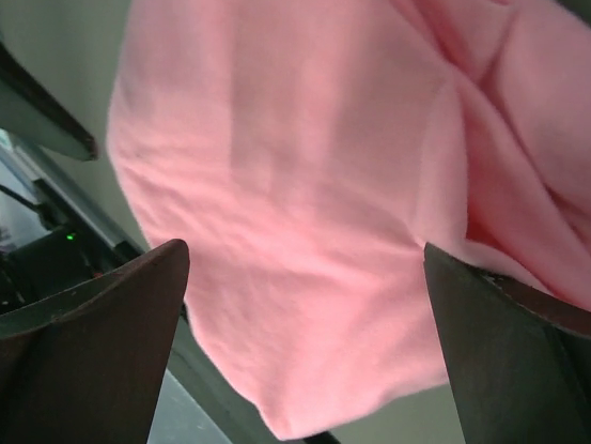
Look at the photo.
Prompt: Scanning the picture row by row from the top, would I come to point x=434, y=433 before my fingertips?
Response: no

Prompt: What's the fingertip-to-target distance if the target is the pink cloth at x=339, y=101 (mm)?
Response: 52 mm

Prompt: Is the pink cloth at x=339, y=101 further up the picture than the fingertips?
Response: yes

